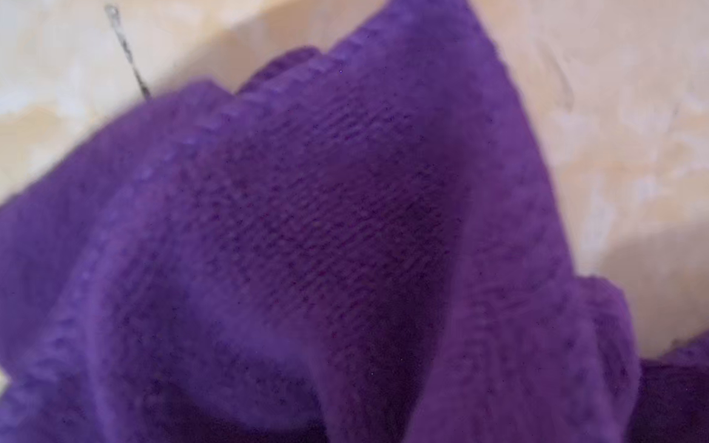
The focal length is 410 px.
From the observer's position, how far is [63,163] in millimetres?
127

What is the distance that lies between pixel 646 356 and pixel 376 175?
0.079 m

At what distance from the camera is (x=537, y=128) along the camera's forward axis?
0.097 meters

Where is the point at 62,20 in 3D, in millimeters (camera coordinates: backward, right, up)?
(-134, -76, 50)

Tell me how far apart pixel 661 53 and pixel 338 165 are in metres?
0.084

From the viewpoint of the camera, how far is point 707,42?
8.7cm

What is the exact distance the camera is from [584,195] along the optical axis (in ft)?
0.307

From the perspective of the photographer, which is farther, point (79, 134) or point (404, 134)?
point (79, 134)

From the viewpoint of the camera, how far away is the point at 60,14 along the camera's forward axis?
13.4 centimetres

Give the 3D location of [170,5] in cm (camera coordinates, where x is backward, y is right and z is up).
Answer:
(-12.6, -4.6, 5.3)

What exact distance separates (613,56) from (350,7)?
0.223 feet

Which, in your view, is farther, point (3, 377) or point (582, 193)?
point (3, 377)

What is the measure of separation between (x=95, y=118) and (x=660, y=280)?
0.154 m

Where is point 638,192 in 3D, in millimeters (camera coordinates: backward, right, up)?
(-90, 71, 7)

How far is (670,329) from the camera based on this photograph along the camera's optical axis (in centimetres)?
8.6

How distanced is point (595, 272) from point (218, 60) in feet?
0.365

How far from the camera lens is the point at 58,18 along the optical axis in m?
0.134

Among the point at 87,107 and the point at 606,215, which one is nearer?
the point at 606,215

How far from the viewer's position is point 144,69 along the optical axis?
127mm

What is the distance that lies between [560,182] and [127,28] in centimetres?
12.1

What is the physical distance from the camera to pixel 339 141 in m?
0.089
